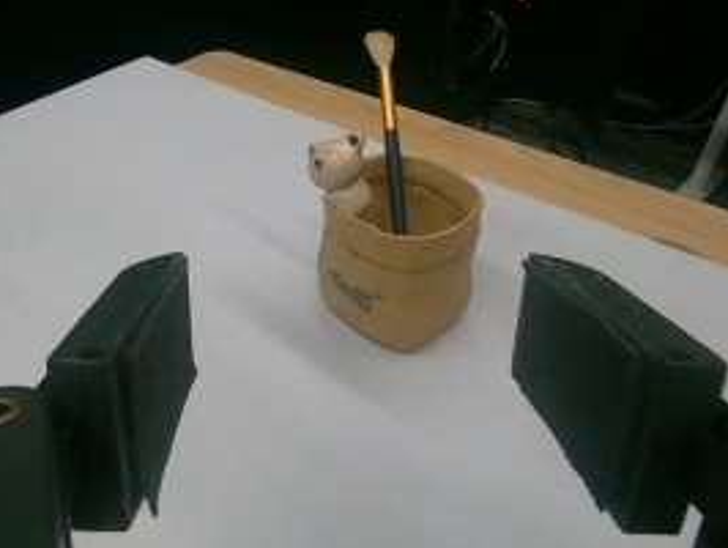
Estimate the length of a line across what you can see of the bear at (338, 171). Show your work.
True size ~ 3.2 cm
Endpoints: (333, 140), (344, 208)
Size in the image = sqrt((344 - 333)**2 + (208 - 140)**2) = 69 px
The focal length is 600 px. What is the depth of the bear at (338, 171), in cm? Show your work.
Distance = focal length * true size / size in the image = 600 * 3.2 / 69 = 27.8 cm
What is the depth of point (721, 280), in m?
0.341
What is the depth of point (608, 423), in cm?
7.8
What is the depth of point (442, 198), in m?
0.317
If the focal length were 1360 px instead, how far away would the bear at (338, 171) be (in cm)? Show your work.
Distance = focal length * true size / size in the image = 1360 * 3.2 / 69 = 63.1 cm
